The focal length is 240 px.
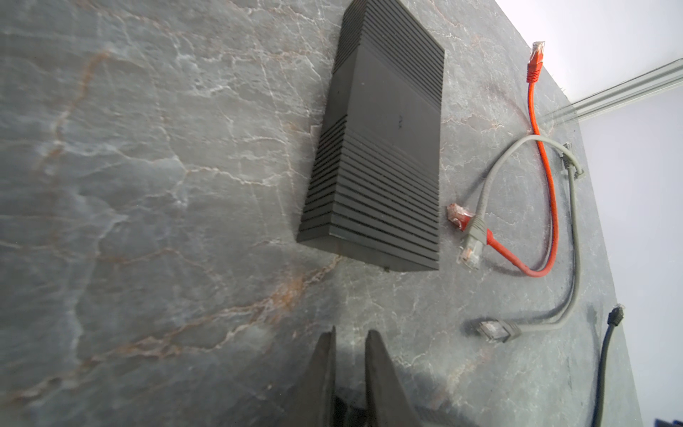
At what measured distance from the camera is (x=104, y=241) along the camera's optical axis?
0.240 ft

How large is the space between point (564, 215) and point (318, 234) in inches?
16.97

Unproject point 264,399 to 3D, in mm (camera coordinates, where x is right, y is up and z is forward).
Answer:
(-31, -67, 91)

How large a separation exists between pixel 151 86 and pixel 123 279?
0.208 feet

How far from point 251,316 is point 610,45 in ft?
2.36

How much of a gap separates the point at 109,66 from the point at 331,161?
3.20 inches

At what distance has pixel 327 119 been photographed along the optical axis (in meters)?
0.12

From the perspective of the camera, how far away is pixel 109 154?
0.253 ft

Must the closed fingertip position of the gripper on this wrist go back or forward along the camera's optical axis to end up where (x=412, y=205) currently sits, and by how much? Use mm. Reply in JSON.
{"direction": "forward", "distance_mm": 22}

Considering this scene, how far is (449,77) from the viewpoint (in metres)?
0.22

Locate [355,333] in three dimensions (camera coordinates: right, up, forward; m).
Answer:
(0.005, -0.057, 0.118)

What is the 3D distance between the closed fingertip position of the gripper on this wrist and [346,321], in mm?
23

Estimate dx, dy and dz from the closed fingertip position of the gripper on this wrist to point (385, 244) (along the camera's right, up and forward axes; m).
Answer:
(0.018, 0.037, 0.008)

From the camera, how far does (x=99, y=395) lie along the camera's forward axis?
0.07 metres

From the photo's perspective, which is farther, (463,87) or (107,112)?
(463,87)

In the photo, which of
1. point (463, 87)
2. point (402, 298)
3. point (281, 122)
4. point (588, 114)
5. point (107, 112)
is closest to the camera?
point (107, 112)

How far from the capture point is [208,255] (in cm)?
8.8

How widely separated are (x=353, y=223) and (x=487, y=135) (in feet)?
0.73

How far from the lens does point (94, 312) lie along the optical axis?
0.07 m

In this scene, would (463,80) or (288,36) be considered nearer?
(288,36)

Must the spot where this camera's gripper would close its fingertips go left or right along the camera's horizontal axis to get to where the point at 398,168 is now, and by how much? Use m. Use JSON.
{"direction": "right", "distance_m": 0.026}

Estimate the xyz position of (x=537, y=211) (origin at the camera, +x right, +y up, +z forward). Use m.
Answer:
(0.234, -0.001, 0.294)

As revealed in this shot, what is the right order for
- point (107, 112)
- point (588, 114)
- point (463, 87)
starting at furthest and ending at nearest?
1. point (588, 114)
2. point (463, 87)
3. point (107, 112)

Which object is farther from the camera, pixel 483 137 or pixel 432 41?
pixel 483 137

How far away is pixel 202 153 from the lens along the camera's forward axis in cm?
9.3

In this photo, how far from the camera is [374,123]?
11.2cm

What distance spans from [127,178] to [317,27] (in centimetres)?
12.0
